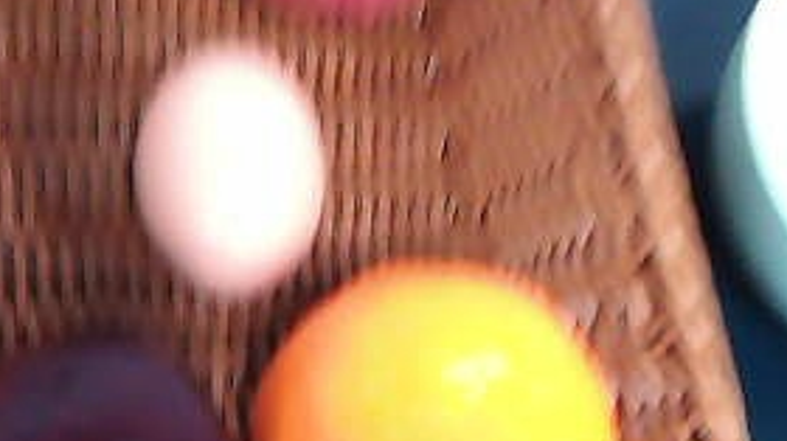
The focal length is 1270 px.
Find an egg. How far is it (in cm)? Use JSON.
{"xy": [229, 161], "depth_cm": 28.0}
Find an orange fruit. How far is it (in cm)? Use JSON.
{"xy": [437, 436], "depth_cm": 24.9}
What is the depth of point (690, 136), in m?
0.387
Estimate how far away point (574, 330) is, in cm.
30.6
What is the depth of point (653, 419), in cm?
28.8
